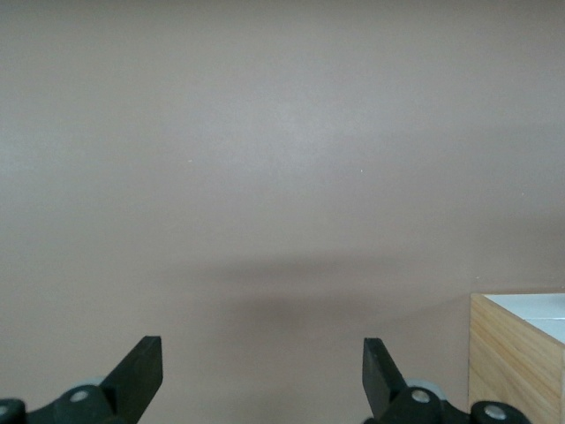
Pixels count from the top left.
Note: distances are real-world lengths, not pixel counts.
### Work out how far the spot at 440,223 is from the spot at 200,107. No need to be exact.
0.42 meters

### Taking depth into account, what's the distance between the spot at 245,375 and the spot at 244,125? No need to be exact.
0.42 meters

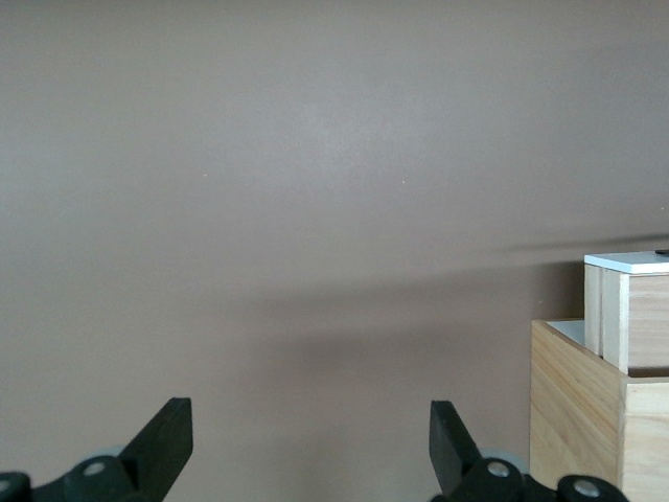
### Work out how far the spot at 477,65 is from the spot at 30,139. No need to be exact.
0.61 meters

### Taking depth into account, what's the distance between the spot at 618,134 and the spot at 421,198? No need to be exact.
0.27 meters

